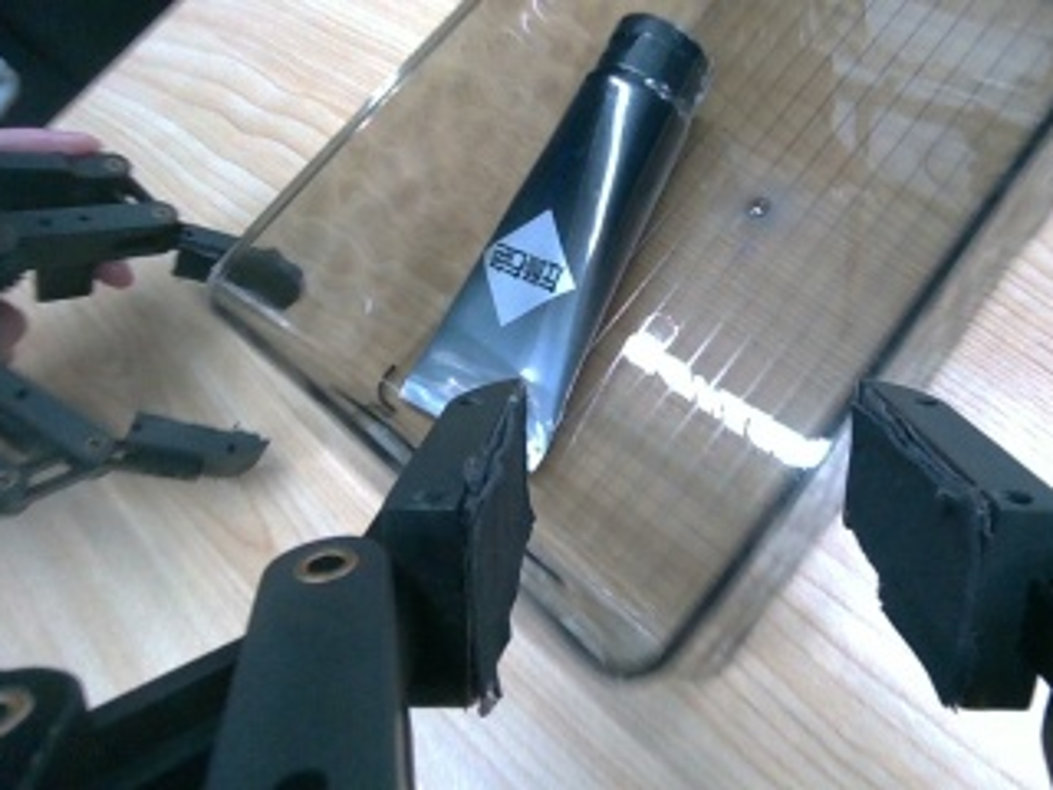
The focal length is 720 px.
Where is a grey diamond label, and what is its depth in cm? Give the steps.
Pixel: (524, 258)
Edge pixels: (492, 284), (560, 250)
Span in pixels = √((560 - 492)² + (284 - 250)²) = 76 px
True span ≈ 2.5 cm
Depth = focal length · true span / span in pixels = 720 · 2.5 / 76 = 23.7 cm
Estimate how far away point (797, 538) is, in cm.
18.5
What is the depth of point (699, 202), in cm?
24.6
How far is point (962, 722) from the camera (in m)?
0.17
